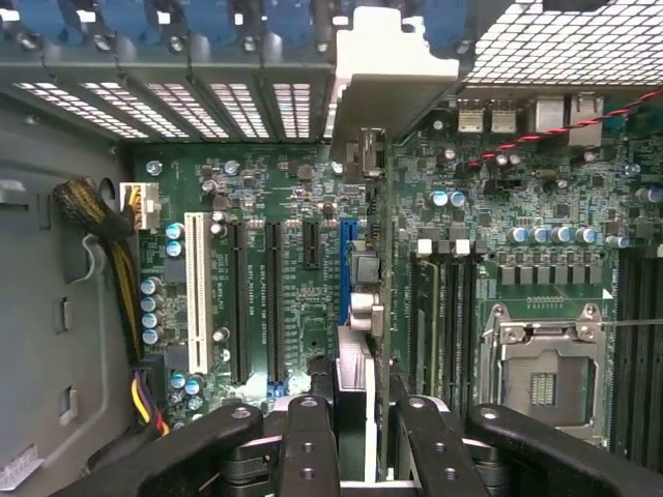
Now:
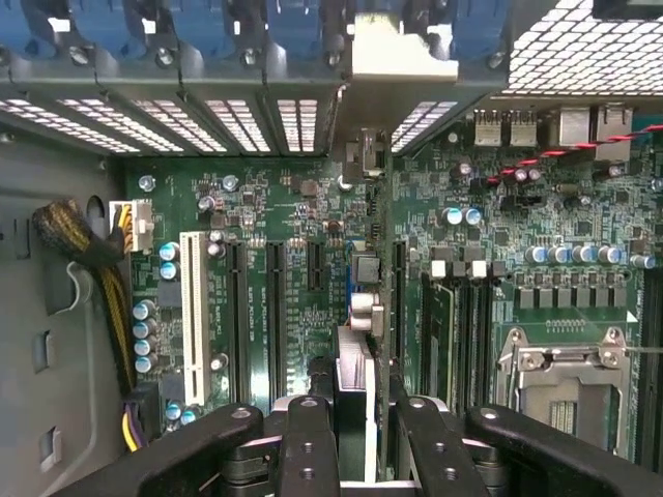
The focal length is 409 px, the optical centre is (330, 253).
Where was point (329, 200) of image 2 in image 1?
[324, 184]
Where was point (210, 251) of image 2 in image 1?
[213, 230]
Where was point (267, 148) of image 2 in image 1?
[266, 134]
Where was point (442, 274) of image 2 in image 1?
[429, 252]
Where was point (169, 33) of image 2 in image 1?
[181, 23]
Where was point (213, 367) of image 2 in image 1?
[216, 338]
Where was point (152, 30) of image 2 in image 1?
[166, 20]
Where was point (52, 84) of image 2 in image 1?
[78, 68]
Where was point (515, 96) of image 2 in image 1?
[493, 85]
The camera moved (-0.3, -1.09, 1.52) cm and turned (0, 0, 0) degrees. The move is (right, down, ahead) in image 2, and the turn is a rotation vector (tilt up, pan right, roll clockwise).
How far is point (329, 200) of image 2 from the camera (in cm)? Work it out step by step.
Same point in image 1: (324, 184)
Lens distortion: small
With the camera's turn undone = (324, 184) rotated by (0, 0, 0) degrees = (324, 184)
Disparity in y = 184 - 200 = -16 px
Pixels from centre = 184 - 253 = -69 px
Depth = (focal length * move down - pixels from centre * move ahead) / disparity = (409 * (-1.09) - (-69) * 1.52) / (-16) = (-445.81 - (-104.88)) / (-16) = -340.93 / (-16) = 21.3 cm
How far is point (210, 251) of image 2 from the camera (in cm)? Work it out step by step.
Same point in image 1: (213, 230)
Lens distortion: small
With the camera's turn undone = (213, 230) rotated by (0, 0, 0) degrees = (213, 230)
Disparity in y = 230 - 251 = -21 px
Pixels from centre = 230 - 253 = -23 px
Depth = (focal length * move down - pixels from centre * move ahead) / disparity = (409 * (-1.09) - (-23) * 1.52) / (-21) = (-445.81 - (-34.96)) / (-21) = -410.85 / (-21) = 19.6 cm
